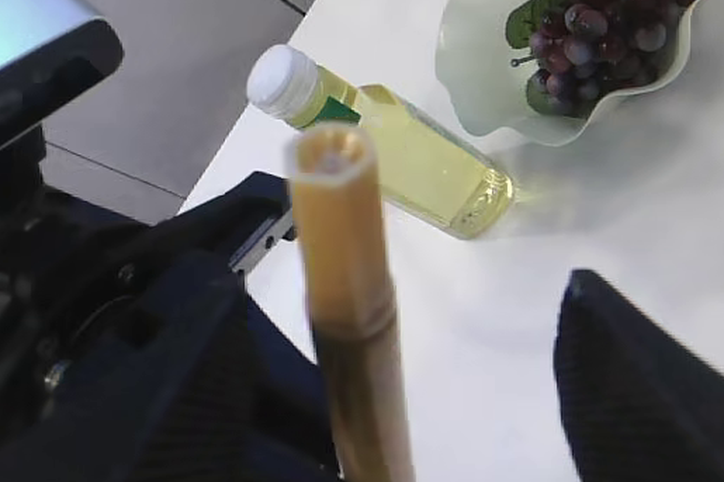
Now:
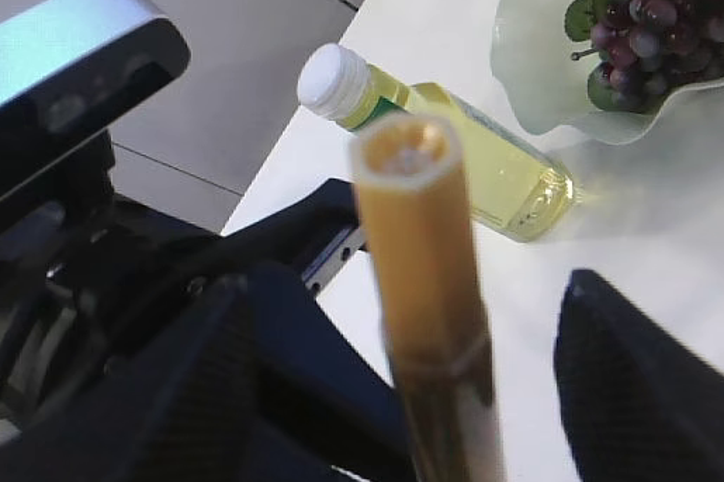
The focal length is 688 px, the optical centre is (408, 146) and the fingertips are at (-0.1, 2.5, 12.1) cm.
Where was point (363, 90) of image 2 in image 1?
[312, 90]
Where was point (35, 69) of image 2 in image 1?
out of view
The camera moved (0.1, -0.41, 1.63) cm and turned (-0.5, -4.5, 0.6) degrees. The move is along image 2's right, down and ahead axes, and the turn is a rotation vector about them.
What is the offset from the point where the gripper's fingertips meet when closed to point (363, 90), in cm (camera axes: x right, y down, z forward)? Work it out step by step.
Match in image 1: (312, 90)
Lens distortion: small
Corrected for the turn = (312, 90) rotated by (0.5, 4.5, -0.6) degrees = (366, 85)
Parallax in y = 85 − 90 = -5 px, too small to triangulate
Depth by eye ≈ 37.9 cm
Right of the camera = (x − centre x) × depth / focal length = (363 − 408) × 37.9 / 688 = -2.5 cm
Down from the camera = (y − centre y) × depth / focal length = (90 − 146) × 37.9 / 688 = -3.1 cm
Offset = (right, down, depth) − fingertips = (-2.5, -3.1, 37.9) − (-0.1, 2.5, 12.1) = (-2.4, -5.6, 25.8) cm
Between the fingers? no
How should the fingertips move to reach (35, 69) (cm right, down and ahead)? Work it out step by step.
Match in image 1: out of view, so can't triangulate
Depth by eye ≈ 16.4 cm
Right of the camera = (x − centre x) × depth / focal length = (35 − 408) × 16.4 / 688 = -8.9 cm
Down from the camera = (y − centre y) × depth / focal length = (69 − 146) × 16.4 / 688 = -1.8 cm
Offset = (right, down, depth) − fingertips = (-8.9, -1.8, 16.4) − (-0.1, 2.5, 12.1) = (-8.8, -4.3, 4.3) cm
Between the fingers? no
